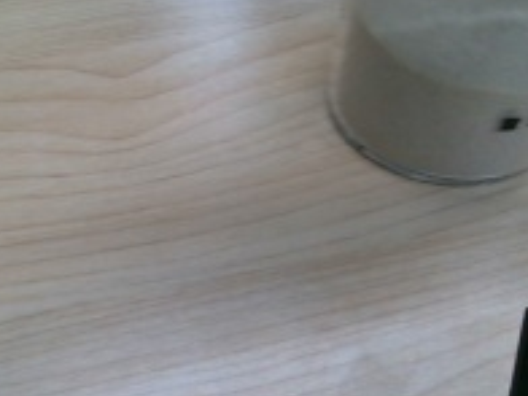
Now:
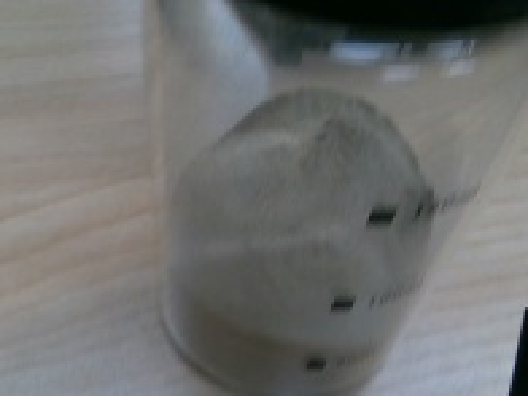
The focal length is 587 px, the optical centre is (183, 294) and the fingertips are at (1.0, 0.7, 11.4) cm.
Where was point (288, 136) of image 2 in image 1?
out of view
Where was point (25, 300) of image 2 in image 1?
[200, 117]
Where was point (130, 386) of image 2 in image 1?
[311, 179]
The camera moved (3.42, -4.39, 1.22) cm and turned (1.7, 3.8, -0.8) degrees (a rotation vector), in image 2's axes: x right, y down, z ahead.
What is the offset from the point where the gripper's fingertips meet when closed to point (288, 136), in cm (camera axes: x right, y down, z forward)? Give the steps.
Match in image 1: out of view, so can't triangulate
Estimated depth ≈ 8.5 cm
Right of the camera = (x − centre x) × depth / focal length = (288 − 183) × 8.5 / 587 = 1.5 cm
Down from the camera = (y − centre y) × depth / focal length = (136 − 294) × 8.5 / 587 = -2.3 cm
Offset = (right, down, depth) − fingertips = (1.5, -2.3, 8.5) − (1.0, 0.7, 11.4) = (0.5, -3.0, -2.9) cm
Between the fingers? no
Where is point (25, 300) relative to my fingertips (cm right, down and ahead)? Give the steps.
Match in image 1: (200, 117)
Lens distortion: small
Without the rotation = (200, 117) rotated by (-1.7, -3.8, 0.8) degrees = (163, 136)
Disparity in y = 136 − 300 = -164 px
Pixels from centre = 136 − 294 = -158 px
Depth = (focal length × move down − pixels from centre × move ahead) / disparity = (587 × (-4.39) − (-158) × 1.22) / (-164) = (-2576.93 − (-192.76)) / (-164) = -2384.17 / (-164) = 14.5 cm
Right of the camera = (x − centre x) × depth / focal length = (25 − 183) × 14.5 / 587 = -3.9 cm
Down from the camera = (y − centre y) × depth / focal length = (300 − 294) × 14.5 / 587 = 0.1 cm
Offset = (right, down, depth) − fingertips = (-3.9, 0.1, 14.5) − (1.0, 0.7, 11.4) = (-4.9, -0.6, 3.1) cm
Between the fingers? no
